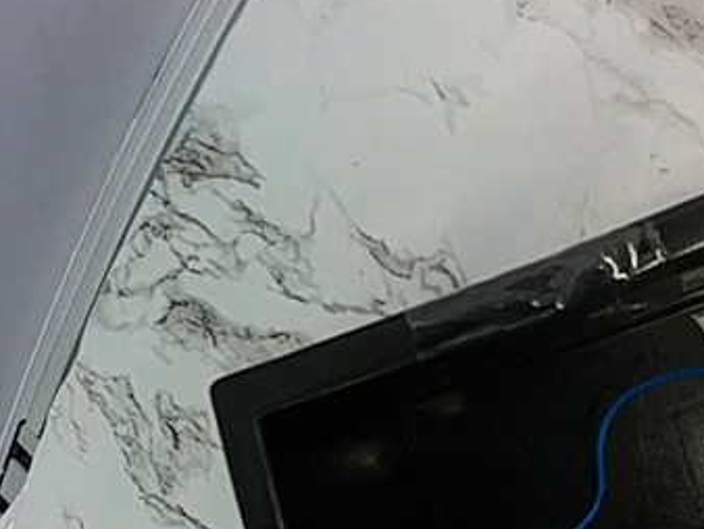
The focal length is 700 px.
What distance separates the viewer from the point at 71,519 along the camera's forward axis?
0.24 m

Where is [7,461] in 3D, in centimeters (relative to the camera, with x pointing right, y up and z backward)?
(-15.9, -8.9, -28.8)

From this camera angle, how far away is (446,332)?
4.49 inches

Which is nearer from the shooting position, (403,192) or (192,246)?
(403,192)

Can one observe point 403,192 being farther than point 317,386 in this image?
Yes

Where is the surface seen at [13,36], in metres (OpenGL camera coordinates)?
(-0.130, 0.089, -0.242)

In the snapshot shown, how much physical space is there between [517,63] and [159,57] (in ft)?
0.58

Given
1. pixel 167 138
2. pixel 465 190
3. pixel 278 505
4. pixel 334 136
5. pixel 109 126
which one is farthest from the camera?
pixel 109 126

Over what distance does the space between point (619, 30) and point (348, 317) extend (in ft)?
0.38

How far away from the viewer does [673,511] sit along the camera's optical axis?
6.39 inches

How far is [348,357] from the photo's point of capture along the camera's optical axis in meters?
0.12

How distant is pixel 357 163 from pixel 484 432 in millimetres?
88

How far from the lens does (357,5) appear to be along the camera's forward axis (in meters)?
0.22

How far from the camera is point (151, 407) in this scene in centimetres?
23.3

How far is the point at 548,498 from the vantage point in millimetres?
176

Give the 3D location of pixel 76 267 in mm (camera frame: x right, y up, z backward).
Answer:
(-120, -1, -290)

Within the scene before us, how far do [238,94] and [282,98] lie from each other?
0.02 metres

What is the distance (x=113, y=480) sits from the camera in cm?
23.6

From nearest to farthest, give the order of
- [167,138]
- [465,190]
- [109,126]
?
1. [465,190]
2. [167,138]
3. [109,126]

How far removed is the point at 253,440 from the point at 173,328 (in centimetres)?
11.7

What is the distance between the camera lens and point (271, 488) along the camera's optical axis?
122mm

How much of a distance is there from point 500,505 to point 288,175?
0.12 m

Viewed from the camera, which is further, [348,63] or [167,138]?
[167,138]
